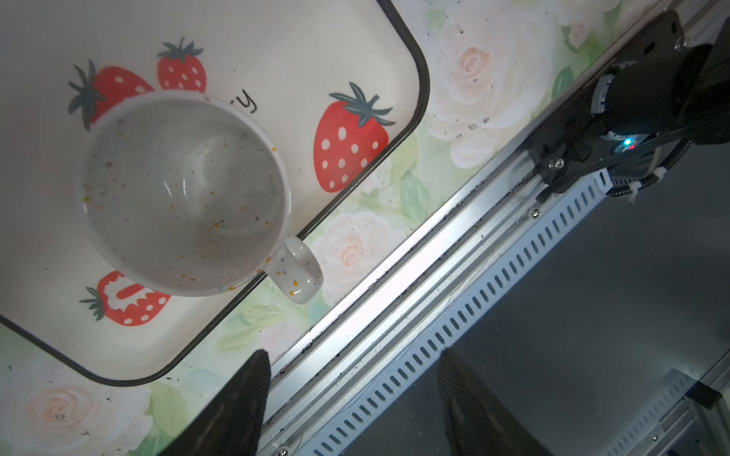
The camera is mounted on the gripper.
<question>From the speckled white cup near (181, 193), how far is the surface at (487, 58)? Reply in plain English.</question>
<answer>Taking depth into account, the speckled white cup near (181, 193) and the surface at (487, 58) are 282 mm apart.</answer>
<question>Using depth, how far is the surface at (607, 159) from the surface at (470, 243)? Reply in plain English.</question>
<answer>The distance separating the surface at (607, 159) and the surface at (470, 243) is roughly 155 mm.</answer>
<question>How far off is the surface at (365, 208) from the surface at (653, 208)? Reply in plain English.</question>
<answer>The actual distance between the surface at (653, 208) and the surface at (365, 208) is close to 361 mm.</answer>
<question>From where this photo was taken, how far away is the speckled white cup near (181, 193)? Reply in plain English.</question>
<answer>The estimated depth of the speckled white cup near (181, 193) from the camera is 188 mm.</answer>
<question>Which one is deeper in the image, the surface at (153, 402) or the surface at (653, 208)? Reply in plain English.</question>
<answer>Out of the surface at (653, 208) and the surface at (153, 402), the one further from the camera is the surface at (653, 208).</answer>
<question>Is the surface at (487, 58) nearer than 100 mm to the camera or not?</question>
<answer>No.</answer>
